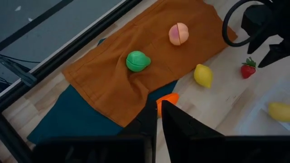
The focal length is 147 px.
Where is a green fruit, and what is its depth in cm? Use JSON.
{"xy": [138, 61], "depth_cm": 34.2}
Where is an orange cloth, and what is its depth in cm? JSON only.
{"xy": [104, 86], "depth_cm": 35.7}
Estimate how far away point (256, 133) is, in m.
0.356
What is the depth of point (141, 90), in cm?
34.6
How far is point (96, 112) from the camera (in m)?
0.344
